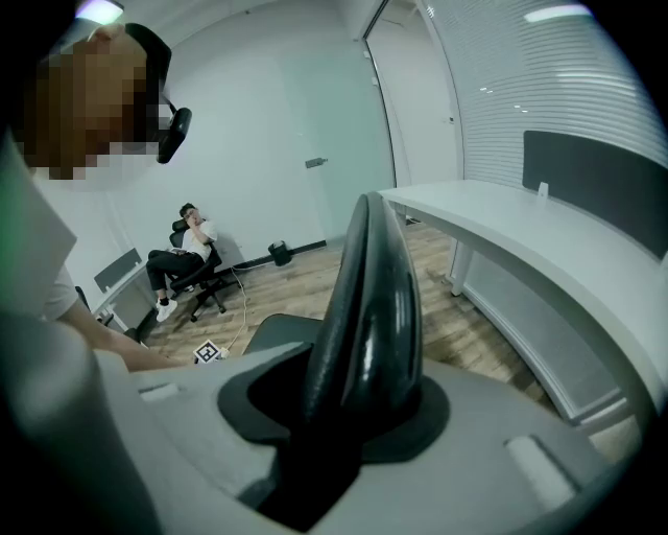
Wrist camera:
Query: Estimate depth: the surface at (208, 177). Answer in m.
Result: 1.36
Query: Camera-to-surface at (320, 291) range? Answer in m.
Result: 1.35
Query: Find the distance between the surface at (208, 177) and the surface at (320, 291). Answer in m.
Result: 1.81
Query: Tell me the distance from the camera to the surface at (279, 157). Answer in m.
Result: 1.39
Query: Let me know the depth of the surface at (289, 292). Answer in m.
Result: 1.43
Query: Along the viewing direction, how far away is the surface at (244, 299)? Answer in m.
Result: 1.46
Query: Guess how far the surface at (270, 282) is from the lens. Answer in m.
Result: 1.62
